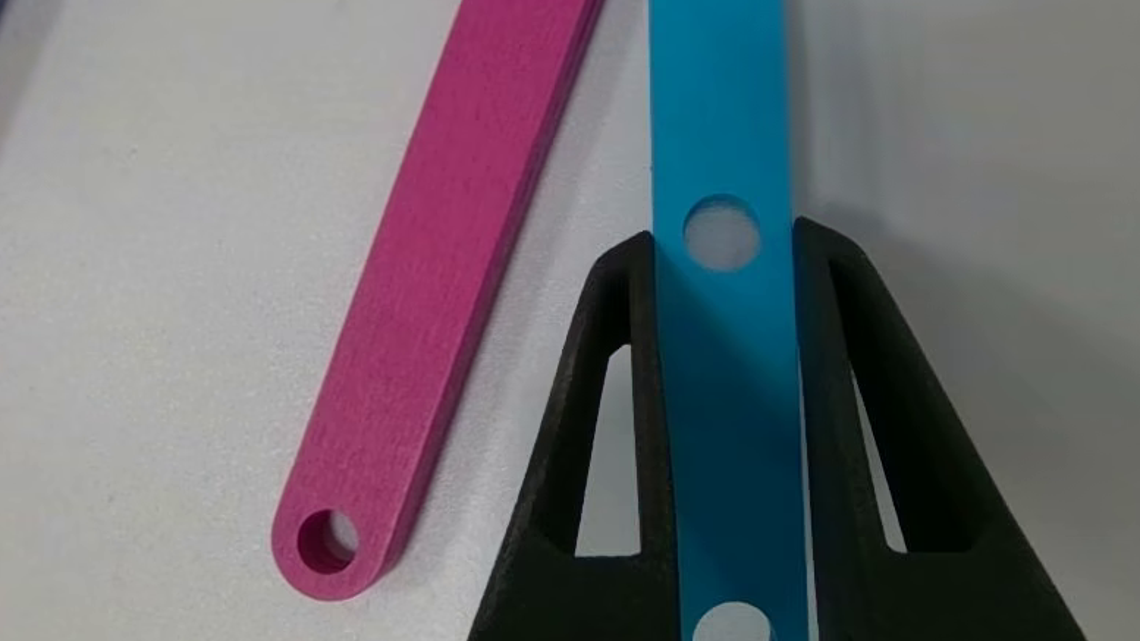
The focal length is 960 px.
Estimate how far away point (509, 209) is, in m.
0.137
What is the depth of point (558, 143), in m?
0.142
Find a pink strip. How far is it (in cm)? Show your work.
Position in the image: (465, 188)
Edges: (404, 157), (529, 202)
Apparent size = sqrt((529 - 404)**2 + (202 - 157)**2) = 133 px
True size ~ 1.9 cm
Distance = focal length * true size / apparent size = 960 * 1.9 / 133 = 13.7 cm
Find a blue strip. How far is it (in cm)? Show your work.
Position in the image: (721, 56)
Edges: (656, 270), (793, 264)
Apparent size = sqrt((793 - 656)**2 + (270 - 264)**2) = 137 px
True size ~ 1.8 cm
Distance = focal length * true size / apparent size = 960 * 1.8 / 137 = 12.6 cm
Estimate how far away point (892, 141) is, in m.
0.137
